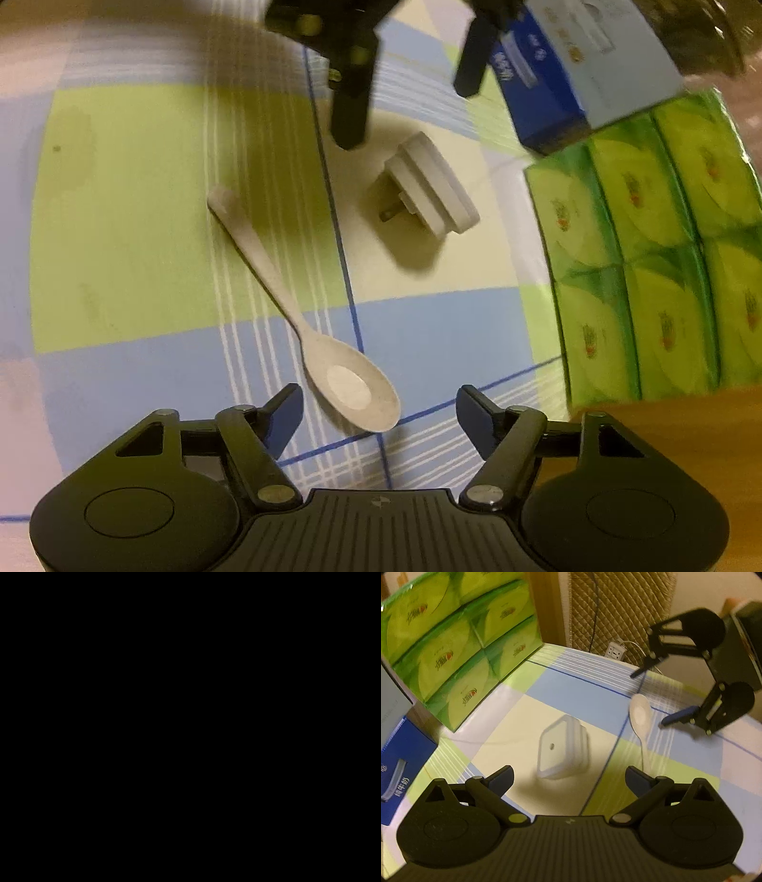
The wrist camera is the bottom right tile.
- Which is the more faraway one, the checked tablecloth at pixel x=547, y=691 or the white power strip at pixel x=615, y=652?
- the white power strip
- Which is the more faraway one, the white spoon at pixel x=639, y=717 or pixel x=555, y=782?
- the white spoon at pixel x=639, y=717
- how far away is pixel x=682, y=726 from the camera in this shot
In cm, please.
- about 23.4 cm
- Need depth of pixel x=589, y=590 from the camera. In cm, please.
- about 55.7 cm
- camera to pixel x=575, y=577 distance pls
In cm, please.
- about 52.9 cm
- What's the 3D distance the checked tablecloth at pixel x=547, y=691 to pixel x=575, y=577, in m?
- about 0.584 m
